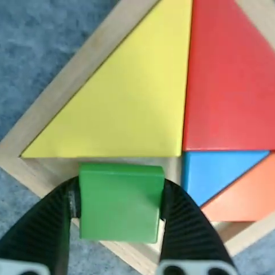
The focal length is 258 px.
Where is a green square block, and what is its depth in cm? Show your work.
Pixel: (120, 189)
Opposite edges: (81, 200), (160, 204)
Span in pixels = √((160 - 81)² + (204 - 200)²) = 79 px
Physical span ≈ 3.4 cm
Distance from the camera = focal length × physical span / span in pixels = 258 × 3.4 / 79 = 11.1 cm
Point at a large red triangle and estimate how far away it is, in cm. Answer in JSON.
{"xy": [235, 80], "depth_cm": 9.8}
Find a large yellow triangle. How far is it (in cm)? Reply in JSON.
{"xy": [126, 103], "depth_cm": 10.3}
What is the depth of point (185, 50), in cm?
9.5
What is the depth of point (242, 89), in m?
0.100
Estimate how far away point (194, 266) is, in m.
0.074
